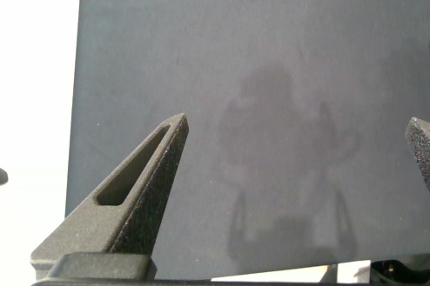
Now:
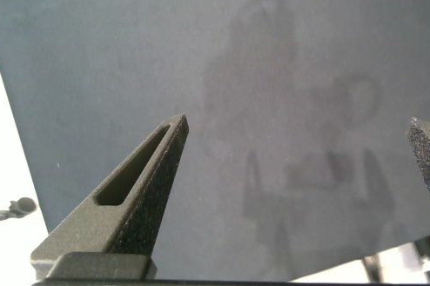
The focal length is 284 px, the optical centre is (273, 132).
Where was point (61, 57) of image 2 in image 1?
[131, 42]
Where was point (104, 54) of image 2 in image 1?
[166, 49]
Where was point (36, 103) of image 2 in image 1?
[98, 71]
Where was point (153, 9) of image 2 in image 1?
[216, 28]
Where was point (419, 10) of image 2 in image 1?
[414, 82]
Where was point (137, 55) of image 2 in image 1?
[193, 57]
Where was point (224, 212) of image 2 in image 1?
[227, 197]
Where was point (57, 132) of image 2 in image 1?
[106, 98]
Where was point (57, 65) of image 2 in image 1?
[125, 47]
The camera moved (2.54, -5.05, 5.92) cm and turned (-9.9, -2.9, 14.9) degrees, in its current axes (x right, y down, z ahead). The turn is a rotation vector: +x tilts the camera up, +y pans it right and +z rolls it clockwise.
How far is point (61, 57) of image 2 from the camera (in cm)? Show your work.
Match in image 1: (131, 42)
Lens distortion: small
Corrected for the turn = (131, 42) rotated by (9.9, 2.9, -14.9) degrees = (115, 29)
Shift in x = 115 − 61 = 54 px
Pixels from centre = 115 − 273 = -158 px
Depth = (focal length × move right − pixels from centre × move ahead) / shift = (284 × 2.54 − (-158) × 5.92) / 54 = (721.36 − (-935.36)) / 54 = 1656.72 / 54 = 30.7 cm
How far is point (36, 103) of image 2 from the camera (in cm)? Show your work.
Match in image 1: (98, 71)
Lens distortion: small
Corrected for the turn = (98, 71) rotated by (9.9, 2.9, -14.9) degrees = (95, 67)
Shift in x = 95 − 36 = 59 px
Pixels from centre = 95 − 273 = -178 px
Depth = (focal length × move right − pixels from centre × move ahead) / shift = (284 × 2.54 − (-178) × 5.92) / 59 = (721.36 − (-1053.76)) / 59 = 1775.12 / 59 = 30.1 cm
